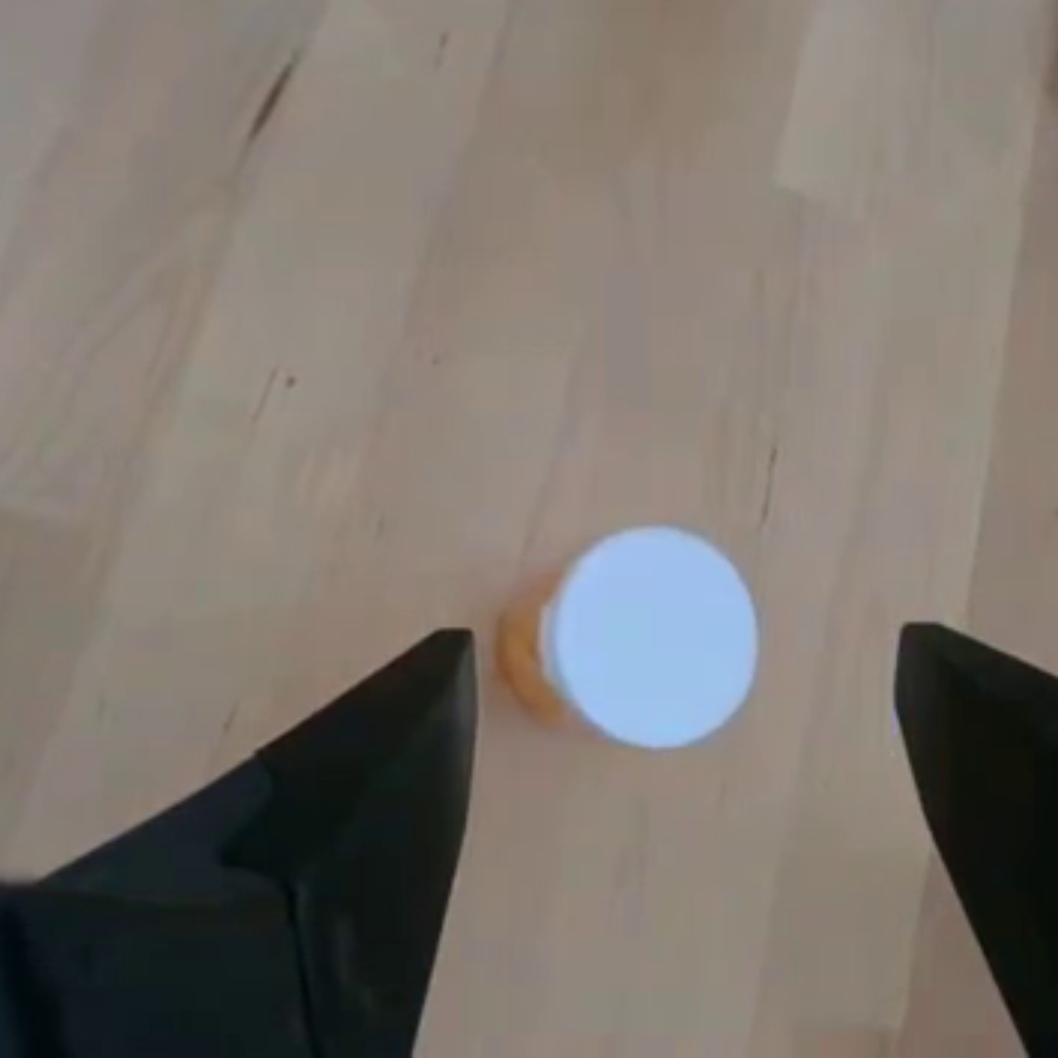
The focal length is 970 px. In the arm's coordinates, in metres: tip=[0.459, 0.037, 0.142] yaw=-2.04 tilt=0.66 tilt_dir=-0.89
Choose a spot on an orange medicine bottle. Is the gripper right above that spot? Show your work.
Orange medicine bottle: pixel (635, 641)
Where the gripper would land: (463, 716)
Error right in the picture ≈ 0.023 m
Error up in the picture ≈ 0.014 m
Picture right, in the arm's axes = (cos(yaw), sin(yaw)) = (cos(-2.04), sin(-2.04)) = (-0.452, -0.892)
Picture up, in the arm's axes = (-sin(yaw), cos(yaw)) = (0.892, -0.452)
Move = error right × picture right + error up × picture up = 0.023 × (-0.452, -0.892) + 0.014 × (0.892, -0.452) = (0.002, -0.027) m
Target = tip + move = (0.459, 0.037) + (0.002, -0.027) = (0.461, 0.010) m
Length of the move = √(0.002² + (-0.027)²) = 0.027 m
Lined up (within 0.02 m)? 0.027 ≥ 0.02, so no
